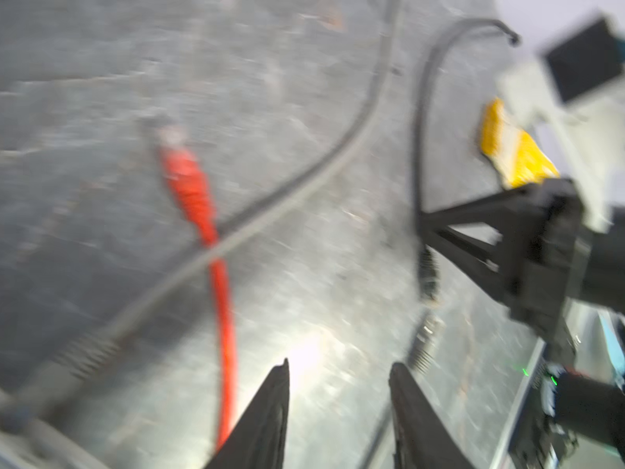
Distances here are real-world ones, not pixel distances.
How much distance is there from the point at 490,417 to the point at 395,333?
0.161m

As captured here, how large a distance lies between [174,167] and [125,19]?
0.236 feet

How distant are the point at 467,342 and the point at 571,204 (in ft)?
0.510

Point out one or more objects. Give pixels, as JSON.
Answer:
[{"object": "red cable", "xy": [191, 183]}]

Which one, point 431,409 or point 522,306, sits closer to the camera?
point 431,409

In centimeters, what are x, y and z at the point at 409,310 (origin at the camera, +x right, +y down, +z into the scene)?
(8.0, 5.8, 21.1)

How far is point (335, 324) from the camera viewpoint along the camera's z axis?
6.97 inches

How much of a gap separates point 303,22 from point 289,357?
0.684 feet

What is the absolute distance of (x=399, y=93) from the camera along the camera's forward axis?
22.5cm

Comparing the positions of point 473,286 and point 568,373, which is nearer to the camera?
point 473,286

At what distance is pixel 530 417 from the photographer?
28.2 centimetres

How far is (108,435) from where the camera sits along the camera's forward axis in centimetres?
12.1

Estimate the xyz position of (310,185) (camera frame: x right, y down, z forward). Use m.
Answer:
(0.000, -0.030, 0.176)

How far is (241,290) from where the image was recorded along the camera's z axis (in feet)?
0.495

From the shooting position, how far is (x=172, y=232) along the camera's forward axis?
0.451ft

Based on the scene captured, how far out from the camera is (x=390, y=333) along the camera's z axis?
0.199 metres

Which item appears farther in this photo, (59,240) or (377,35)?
(377,35)

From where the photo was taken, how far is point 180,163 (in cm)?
13.3
